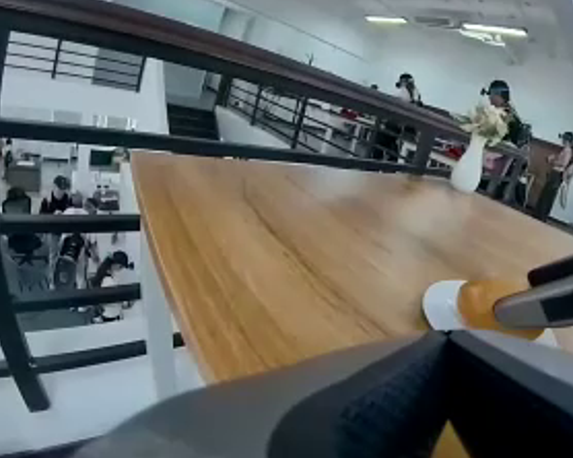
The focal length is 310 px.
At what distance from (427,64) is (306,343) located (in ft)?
18.871

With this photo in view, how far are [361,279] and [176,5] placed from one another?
6688 millimetres

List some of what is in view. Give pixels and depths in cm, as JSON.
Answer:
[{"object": "food", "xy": [485, 302], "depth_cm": 24.5}]

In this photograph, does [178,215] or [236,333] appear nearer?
[236,333]

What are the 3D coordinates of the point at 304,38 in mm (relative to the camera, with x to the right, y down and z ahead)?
(84, -3581, 5491)

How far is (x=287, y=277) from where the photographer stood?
32.9 cm

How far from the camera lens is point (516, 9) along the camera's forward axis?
9.493 feet

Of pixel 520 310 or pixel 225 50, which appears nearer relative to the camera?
pixel 520 310

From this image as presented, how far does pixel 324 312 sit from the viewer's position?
0.287 metres

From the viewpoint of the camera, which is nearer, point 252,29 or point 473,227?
point 473,227

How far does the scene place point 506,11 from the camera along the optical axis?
120.07 inches

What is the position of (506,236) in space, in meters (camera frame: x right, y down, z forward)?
(0.467, 0.033, 0.571)

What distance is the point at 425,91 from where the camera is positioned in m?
4.799

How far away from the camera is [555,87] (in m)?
3.277

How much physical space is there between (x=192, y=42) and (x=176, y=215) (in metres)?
0.377

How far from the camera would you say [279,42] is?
568.4 centimetres

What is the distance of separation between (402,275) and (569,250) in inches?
21.62

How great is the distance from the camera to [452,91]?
446.0 centimetres
